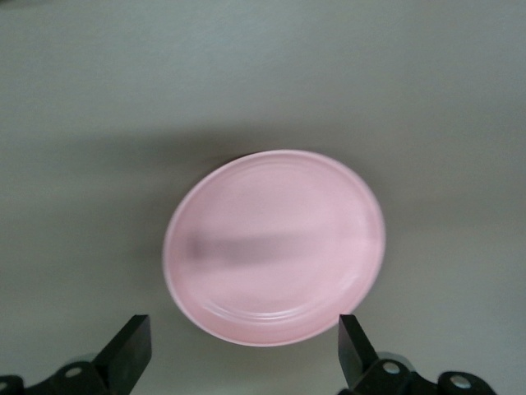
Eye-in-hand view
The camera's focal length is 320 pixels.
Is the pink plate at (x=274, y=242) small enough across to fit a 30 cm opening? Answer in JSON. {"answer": true}
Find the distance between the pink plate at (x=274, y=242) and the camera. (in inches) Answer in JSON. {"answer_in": 12.0}
